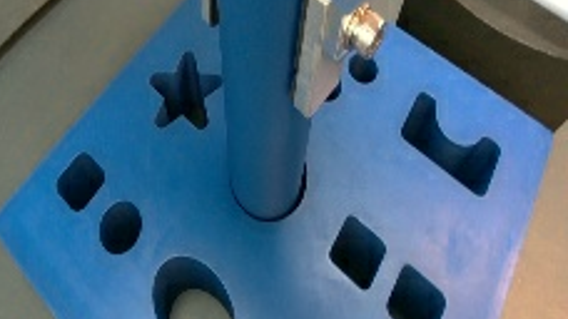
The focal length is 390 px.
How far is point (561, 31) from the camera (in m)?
0.30
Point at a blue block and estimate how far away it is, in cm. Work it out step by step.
Location: (379, 297)
Edge pixels: (44, 164), (502, 301)
Span in pixels = sqrt((502 - 44)**2 + (301 - 164)**2) = 478 px
True span ~ 24.7 cm
Distance = focal length * true span / span in pixels = 390 * 24.7 / 478 = 20.2 cm
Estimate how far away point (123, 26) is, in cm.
33.8
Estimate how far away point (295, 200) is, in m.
0.21
